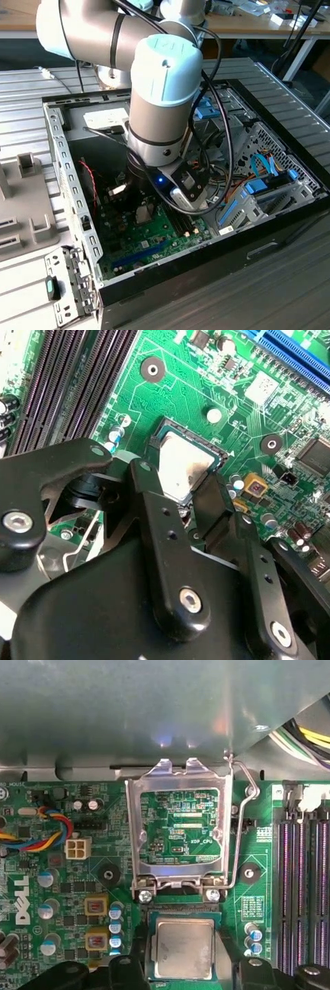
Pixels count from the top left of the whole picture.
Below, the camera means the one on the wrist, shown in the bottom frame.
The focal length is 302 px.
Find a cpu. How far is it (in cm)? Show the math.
Pixel: (184, 947)
Endpoints: (182, 980), (183, 918)
Apparent size = √((183 − 182)² + (980 − 918)²) = 62 px
Real size ≈ 3.4 cm
Depth = focal length × real size ÷ apparent size = 302 × 3.4 ÷ 62 = 16.6 cm
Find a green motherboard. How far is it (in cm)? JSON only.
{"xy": [33, 867], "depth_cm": 15.8}
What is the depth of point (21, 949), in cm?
16.0
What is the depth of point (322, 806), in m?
0.15
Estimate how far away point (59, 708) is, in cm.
7.0
